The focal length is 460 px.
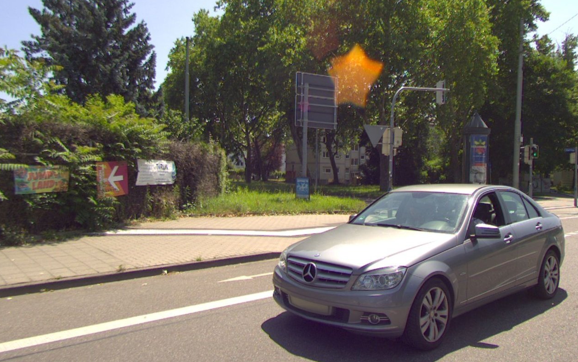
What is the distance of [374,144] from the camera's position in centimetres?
1553

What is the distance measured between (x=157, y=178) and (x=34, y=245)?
4651 millimetres

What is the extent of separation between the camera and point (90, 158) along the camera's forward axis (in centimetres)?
1004

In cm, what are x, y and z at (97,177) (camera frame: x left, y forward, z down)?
(452, 1066, -8)

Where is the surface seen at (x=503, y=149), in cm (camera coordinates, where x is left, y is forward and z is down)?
(-2218, 4751, -310)

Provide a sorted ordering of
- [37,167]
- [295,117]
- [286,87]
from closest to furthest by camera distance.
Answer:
[37,167]
[295,117]
[286,87]

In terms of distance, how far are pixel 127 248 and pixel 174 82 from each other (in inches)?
1791

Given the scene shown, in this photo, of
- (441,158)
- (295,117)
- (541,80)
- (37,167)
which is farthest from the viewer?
(441,158)

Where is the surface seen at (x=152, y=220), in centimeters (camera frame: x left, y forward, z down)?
(379, 1255, 105)

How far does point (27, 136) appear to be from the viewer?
9.74 metres

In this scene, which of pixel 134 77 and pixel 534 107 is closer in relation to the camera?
pixel 134 77

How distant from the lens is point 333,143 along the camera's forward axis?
74.1 metres

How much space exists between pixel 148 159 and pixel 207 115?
146 feet

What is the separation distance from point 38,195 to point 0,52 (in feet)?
8.92

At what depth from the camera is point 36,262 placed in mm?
7375

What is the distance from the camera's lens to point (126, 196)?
1195 centimetres

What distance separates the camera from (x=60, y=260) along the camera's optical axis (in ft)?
24.7

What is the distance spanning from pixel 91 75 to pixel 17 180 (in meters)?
22.9

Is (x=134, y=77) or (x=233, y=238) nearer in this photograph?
(x=233, y=238)

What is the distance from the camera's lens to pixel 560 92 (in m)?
45.6

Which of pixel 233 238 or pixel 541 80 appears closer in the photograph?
pixel 233 238

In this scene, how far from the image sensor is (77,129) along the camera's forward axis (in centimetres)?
1053

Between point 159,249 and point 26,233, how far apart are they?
3007 mm
